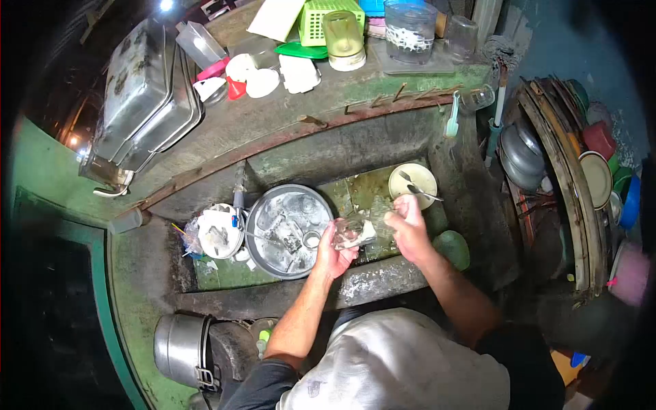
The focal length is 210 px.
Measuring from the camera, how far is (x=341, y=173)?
91.0cm

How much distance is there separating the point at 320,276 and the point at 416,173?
660mm

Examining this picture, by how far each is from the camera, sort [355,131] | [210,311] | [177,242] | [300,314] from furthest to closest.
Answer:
1. [177,242]
2. [210,311]
3. [355,131]
4. [300,314]

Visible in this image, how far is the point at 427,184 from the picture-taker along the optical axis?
866mm

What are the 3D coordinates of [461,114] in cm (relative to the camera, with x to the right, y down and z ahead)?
(41.2, -30.1, 55.2)

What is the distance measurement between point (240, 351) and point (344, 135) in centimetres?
81.8

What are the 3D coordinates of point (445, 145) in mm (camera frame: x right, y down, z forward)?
(389, -215, 649)

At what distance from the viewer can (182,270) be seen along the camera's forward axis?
2.797ft

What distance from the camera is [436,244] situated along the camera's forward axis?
63.2cm

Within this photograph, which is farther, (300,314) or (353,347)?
(300,314)

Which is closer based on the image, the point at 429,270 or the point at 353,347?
the point at 353,347

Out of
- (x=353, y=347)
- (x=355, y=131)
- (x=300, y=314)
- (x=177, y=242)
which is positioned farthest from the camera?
(x=177, y=242)

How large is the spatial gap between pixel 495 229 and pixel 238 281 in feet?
3.660

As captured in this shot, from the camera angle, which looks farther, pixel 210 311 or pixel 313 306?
pixel 210 311

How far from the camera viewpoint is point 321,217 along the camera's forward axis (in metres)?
0.827

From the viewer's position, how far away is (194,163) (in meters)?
0.542

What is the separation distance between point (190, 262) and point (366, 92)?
116.0cm

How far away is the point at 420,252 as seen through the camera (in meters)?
0.368

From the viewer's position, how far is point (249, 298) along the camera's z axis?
2.328ft

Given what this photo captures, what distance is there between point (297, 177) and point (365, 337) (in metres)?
0.654

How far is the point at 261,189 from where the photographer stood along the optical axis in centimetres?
83.3

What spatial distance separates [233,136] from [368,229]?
1.407 ft

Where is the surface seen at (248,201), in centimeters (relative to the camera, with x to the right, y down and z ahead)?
(-36.5, -1.9, 84.3)
